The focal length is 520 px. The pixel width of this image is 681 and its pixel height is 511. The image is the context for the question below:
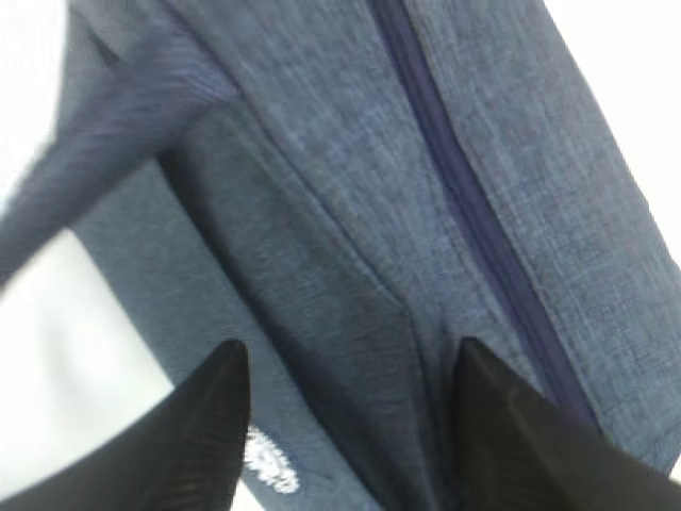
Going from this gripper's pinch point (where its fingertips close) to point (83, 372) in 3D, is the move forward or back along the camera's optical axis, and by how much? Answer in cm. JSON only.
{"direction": "forward", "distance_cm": 12.0}

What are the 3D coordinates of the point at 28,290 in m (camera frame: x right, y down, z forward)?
(-0.141, 0.023, 0.238)

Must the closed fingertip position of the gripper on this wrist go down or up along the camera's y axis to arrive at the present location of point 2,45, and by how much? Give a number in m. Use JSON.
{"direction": "up", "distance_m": 0.125}

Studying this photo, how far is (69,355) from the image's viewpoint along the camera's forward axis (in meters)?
0.239

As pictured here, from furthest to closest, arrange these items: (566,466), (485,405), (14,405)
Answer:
1. (14,405)
2. (485,405)
3. (566,466)

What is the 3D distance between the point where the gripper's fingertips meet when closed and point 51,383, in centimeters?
17.6

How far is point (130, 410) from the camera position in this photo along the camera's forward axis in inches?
9.62

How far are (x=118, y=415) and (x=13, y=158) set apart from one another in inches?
5.09

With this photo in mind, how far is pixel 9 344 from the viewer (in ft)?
0.758

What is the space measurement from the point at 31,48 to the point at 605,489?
11.56 inches

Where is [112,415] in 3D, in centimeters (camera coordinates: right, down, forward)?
(-10.4, 8.1, 24.1)

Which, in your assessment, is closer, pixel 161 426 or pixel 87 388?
pixel 161 426

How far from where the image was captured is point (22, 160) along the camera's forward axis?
248 millimetres

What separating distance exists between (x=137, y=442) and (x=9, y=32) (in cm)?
25.7

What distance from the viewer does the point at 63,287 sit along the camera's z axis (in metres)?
0.244

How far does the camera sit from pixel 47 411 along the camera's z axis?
232 mm

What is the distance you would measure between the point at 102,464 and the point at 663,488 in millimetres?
72

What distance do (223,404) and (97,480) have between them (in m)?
0.032

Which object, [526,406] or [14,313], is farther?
[14,313]

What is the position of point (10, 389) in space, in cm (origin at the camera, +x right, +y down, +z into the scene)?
(-14.3, 6.5, 22.8)

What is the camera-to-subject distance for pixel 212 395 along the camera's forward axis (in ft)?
0.300

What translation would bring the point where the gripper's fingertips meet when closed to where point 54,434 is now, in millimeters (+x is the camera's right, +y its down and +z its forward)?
(-127, 54, 110)

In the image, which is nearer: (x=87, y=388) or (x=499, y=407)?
(x=499, y=407)

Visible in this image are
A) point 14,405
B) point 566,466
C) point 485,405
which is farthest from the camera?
point 14,405

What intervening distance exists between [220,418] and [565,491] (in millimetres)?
58

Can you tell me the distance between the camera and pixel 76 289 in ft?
0.806

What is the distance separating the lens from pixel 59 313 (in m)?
0.241
